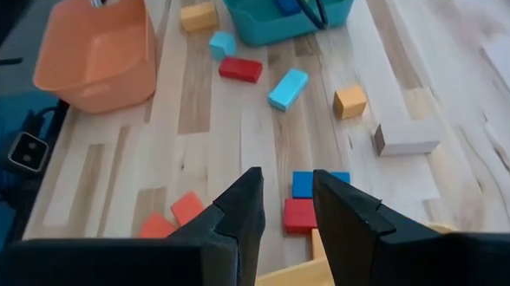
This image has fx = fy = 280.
which object is closer to the fingertips, the red bar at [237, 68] or the dark blue block at [285, 0]? just the name please. -> the red bar
Toward the dark blue block at [285, 0], how far does the light blue block at [284, 95] need to go in each camera direction: left/right, up/down, forward/back? -> right by 0.010 m, up by 0.173 m, forward by 0.094 m
